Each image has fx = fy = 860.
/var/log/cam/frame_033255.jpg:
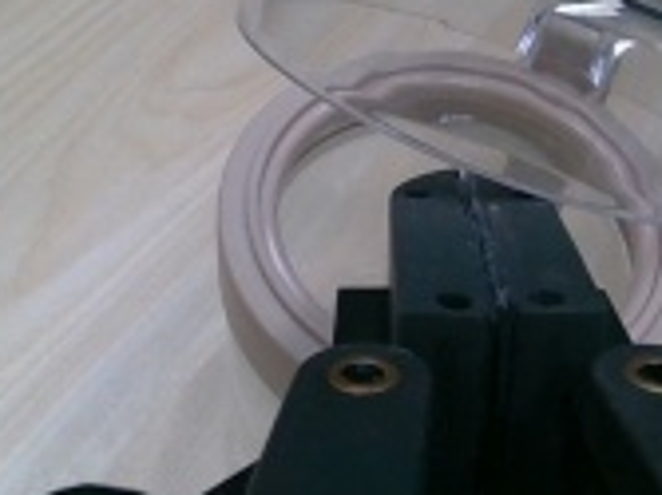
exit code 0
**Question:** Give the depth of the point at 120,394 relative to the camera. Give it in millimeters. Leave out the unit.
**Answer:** 224

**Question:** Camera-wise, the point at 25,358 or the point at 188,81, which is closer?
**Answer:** point at 25,358

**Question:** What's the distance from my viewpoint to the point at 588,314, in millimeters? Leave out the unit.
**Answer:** 80

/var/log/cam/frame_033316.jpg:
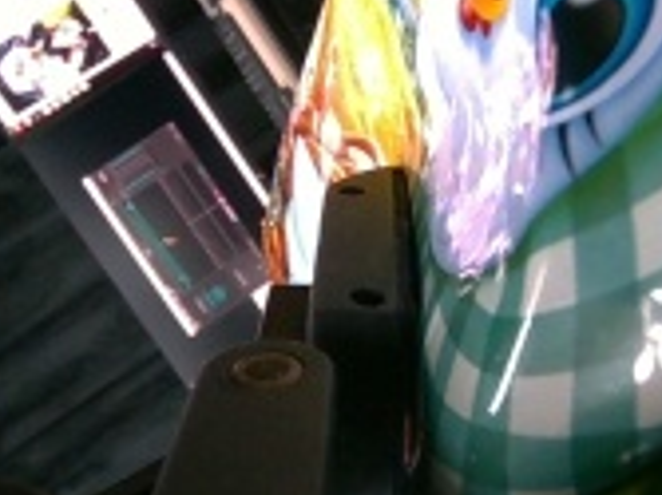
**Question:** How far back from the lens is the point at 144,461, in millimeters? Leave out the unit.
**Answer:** 2280

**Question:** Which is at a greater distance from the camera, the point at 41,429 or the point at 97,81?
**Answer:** point at 41,429

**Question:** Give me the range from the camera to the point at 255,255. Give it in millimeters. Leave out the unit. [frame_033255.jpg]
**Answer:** 132

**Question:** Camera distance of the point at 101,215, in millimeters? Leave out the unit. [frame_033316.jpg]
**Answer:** 1799

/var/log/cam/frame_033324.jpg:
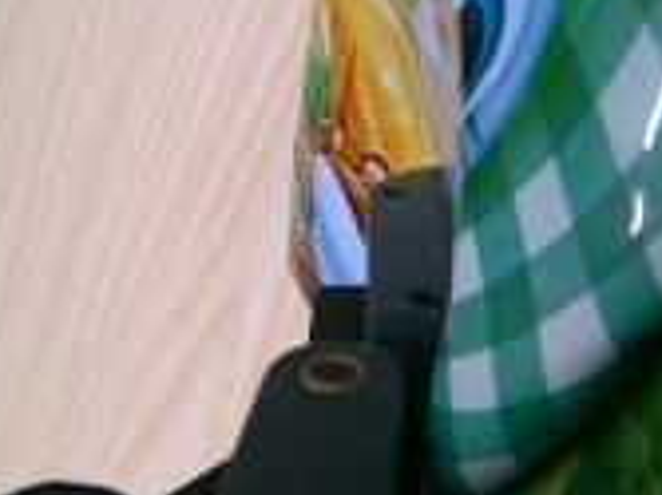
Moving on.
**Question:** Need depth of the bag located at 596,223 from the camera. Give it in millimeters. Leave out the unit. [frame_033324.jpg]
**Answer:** 52

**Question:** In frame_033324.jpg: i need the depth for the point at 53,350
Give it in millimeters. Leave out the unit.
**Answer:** 284

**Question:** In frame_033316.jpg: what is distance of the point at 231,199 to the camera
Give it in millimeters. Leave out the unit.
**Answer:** 1809

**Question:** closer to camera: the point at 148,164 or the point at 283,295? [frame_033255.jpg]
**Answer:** point at 283,295

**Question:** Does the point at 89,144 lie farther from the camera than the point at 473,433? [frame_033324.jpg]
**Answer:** Yes.

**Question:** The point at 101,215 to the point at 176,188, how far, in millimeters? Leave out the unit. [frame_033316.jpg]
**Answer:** 161

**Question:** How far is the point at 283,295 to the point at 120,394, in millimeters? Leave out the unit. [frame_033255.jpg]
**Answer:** 113

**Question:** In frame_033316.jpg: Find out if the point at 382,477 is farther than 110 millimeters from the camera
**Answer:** No.

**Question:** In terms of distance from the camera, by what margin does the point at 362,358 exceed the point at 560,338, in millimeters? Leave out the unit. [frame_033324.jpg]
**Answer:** 22

